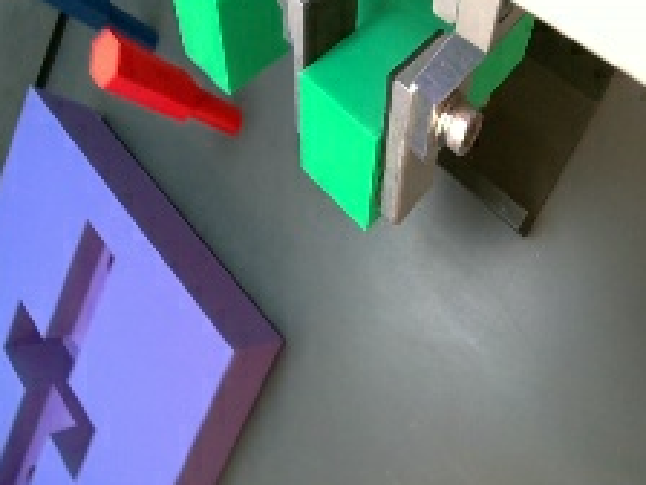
<question>Please estimate the real-world length of the red peg, taking its longest visible dimension. Reply in plain English.</question>
<answer>close to 99 mm</answer>
